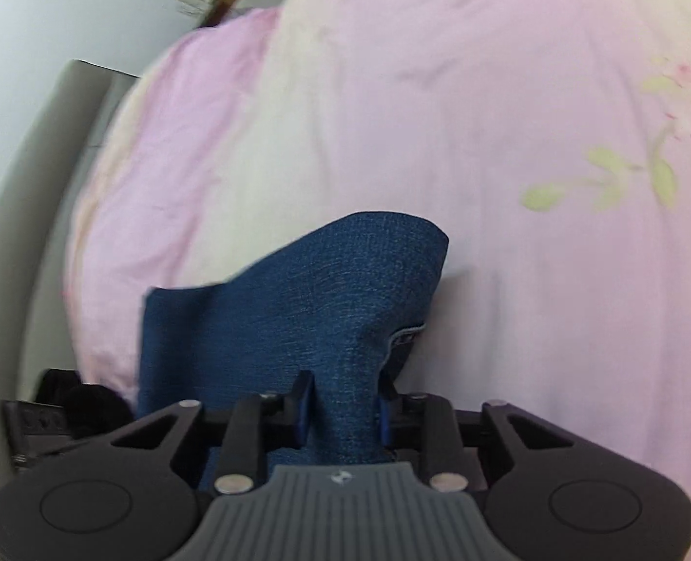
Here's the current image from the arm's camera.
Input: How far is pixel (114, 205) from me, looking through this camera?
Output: 56.9 centimeters
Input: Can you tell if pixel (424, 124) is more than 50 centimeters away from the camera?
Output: No
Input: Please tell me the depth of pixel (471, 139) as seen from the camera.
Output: 18.5 centimeters
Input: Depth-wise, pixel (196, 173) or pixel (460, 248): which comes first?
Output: Pixel (460, 248)
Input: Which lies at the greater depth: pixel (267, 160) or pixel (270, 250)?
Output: Pixel (267, 160)
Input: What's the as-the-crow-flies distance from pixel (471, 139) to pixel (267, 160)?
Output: 23.7 centimeters
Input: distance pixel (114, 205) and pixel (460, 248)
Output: 63.8 centimeters
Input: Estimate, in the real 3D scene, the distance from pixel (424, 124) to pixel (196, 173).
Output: 36.9 centimeters
